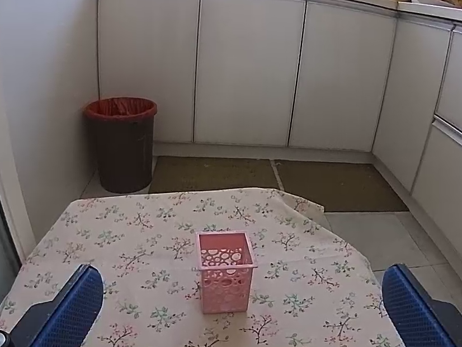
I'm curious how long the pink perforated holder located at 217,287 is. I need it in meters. approx. 0.118 meters
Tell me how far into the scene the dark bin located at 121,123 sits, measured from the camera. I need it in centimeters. approx. 106.2 centimeters
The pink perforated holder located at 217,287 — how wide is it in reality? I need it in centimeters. approx. 6.9 centimeters
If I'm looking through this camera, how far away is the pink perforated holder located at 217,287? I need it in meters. approx. 0.450 meters
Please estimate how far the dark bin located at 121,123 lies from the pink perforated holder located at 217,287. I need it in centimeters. approx. 77.7 centimeters
